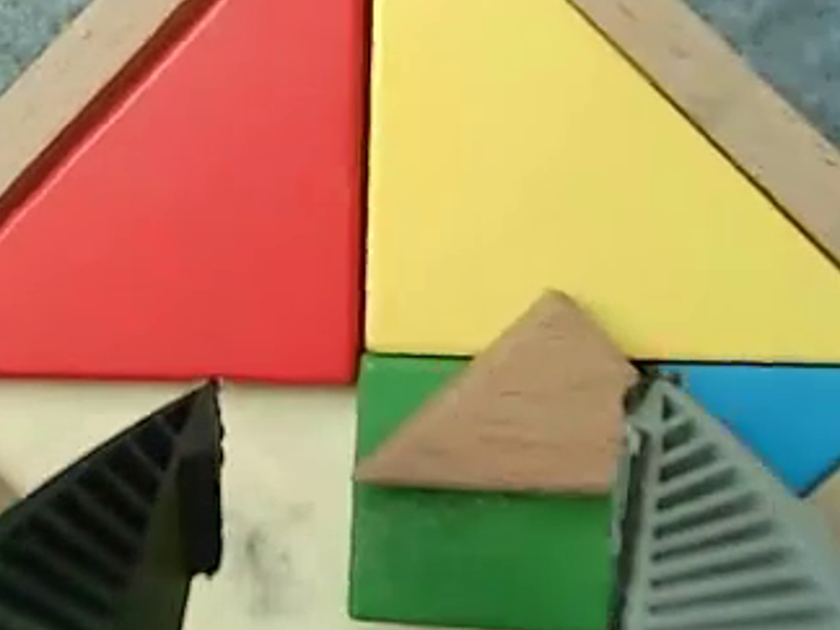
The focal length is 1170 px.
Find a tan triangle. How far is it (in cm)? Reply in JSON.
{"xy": [506, 403], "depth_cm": 14.8}
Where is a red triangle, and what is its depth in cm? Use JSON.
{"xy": [226, 198], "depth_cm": 15.5}
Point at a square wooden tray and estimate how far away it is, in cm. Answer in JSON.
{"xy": [73, 94], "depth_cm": 15.9}
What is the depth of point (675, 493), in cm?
10.5
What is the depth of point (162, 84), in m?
0.156
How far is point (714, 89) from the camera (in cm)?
14.5
